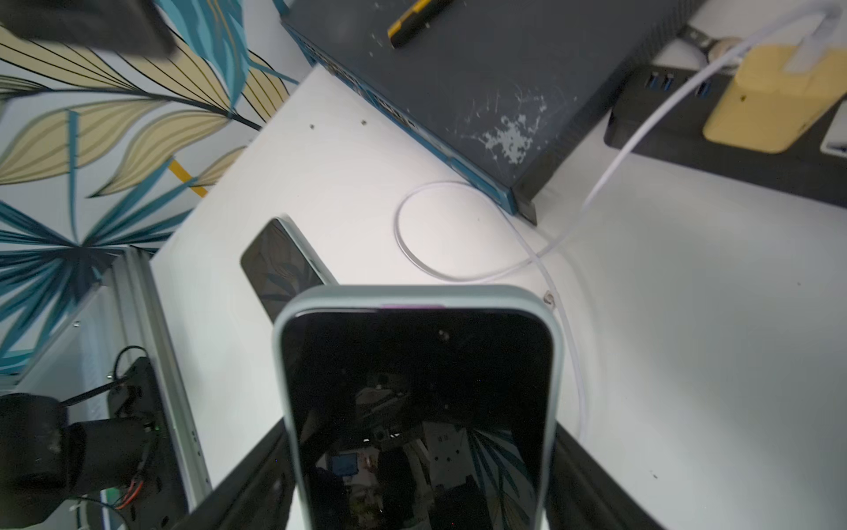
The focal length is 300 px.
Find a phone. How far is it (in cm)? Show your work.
Location: (419, 374)
Edge pixels: (283, 407), (555, 407)
Span in the image = 555 − 283 = 272 px
Physical span ≈ 7.1 cm
Distance from the camera = focal length × physical span / span in the image = 300 × 7.1 / 272 = 7.8 cm
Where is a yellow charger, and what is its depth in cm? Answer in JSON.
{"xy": [766, 98], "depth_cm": 15.7}
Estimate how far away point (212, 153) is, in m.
0.496
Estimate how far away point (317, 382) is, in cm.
7.8
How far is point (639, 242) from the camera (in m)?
0.219
